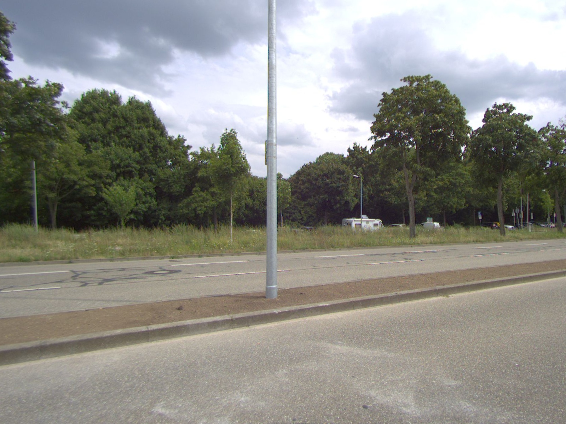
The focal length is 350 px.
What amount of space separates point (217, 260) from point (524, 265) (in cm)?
1015

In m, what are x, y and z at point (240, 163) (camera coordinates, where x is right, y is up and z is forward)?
(-2.22, 2.47, 18.49)

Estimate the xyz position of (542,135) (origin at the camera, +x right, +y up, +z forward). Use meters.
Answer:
(26.84, 7.66, 34.38)

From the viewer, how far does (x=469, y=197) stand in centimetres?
6060

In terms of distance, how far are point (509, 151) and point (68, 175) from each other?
36933 millimetres

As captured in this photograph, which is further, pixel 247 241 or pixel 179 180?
pixel 179 180

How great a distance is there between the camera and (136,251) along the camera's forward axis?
1617 centimetres

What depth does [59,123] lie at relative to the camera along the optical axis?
50.6 feet

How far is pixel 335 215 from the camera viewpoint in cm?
5399

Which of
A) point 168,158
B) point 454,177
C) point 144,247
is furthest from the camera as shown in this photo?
point 454,177

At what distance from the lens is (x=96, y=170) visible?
31867 millimetres

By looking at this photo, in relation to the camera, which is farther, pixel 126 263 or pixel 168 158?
pixel 168 158

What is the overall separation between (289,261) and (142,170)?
29878 millimetres

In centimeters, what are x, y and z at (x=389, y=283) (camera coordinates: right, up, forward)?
(215, -139, 691)

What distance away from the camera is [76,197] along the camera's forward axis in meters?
37.3

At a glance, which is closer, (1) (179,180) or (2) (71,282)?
(2) (71,282)

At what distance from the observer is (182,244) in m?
17.0

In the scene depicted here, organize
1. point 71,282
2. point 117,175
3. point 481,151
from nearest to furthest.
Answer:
point 71,282 → point 481,151 → point 117,175

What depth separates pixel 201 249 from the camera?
1718cm

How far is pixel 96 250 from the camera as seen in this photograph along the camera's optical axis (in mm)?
15827

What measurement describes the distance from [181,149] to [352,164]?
24.9 meters

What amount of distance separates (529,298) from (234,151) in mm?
15065

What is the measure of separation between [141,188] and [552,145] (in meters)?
42.7
